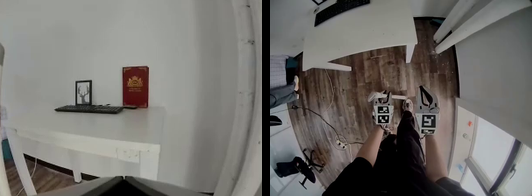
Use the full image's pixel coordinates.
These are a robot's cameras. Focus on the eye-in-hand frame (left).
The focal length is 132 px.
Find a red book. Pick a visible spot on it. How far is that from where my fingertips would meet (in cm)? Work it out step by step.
Where the fingertips would meet: at (118, 175), depth ~ 10.7 cm
Red book: at (135, 85), depth ~ 85.4 cm
Ahead = object depth - fingertip depth = 85.4 - 10.7 = 74.7 cm
Right of the fingertips ~ 6.1 cm
Down from the fingertips ~ -23.7 cm
Straight-line distance = sqrt(ahead**2 + right**2 + down**2) = sqrt(74.7**2 + 6.1**2 + (-23.7)**2) = 78.6 cm
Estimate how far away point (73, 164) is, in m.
1.141
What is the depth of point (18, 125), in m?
0.491
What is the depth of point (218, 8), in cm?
62.3
